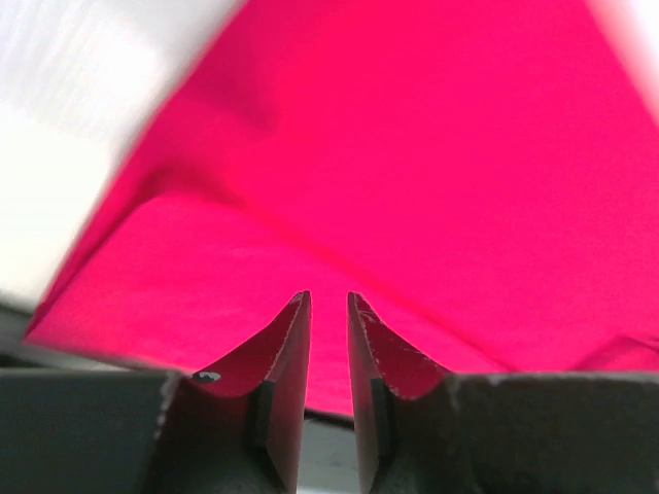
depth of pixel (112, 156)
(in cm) The camera sees pixel (112, 156) at a depth of 17.0 centimeters.
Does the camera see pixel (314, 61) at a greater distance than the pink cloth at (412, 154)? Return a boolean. false
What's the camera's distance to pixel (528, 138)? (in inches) Pixel (528, 138) has a depth from the camera of 8.3 inches.
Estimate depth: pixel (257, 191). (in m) The camera sees pixel (257, 191) at a depth of 0.192 meters.
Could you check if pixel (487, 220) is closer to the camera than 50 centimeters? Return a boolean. true
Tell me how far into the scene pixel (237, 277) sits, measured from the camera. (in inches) From where the picture was taken, pixel (237, 277) is about 8.8 inches away.
